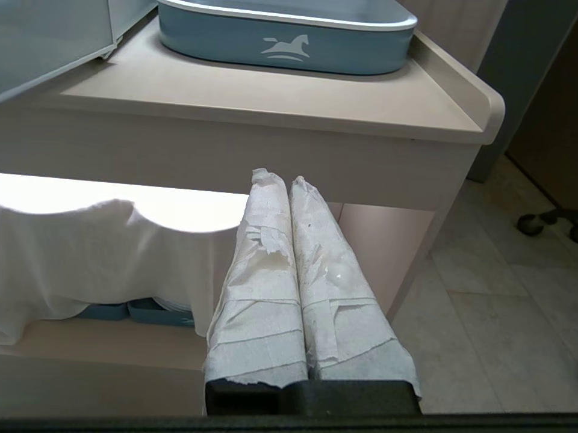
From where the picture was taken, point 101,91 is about 0.36 meters away.
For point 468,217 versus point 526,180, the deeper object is point 526,180.
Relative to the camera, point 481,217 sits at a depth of 1.81 meters.
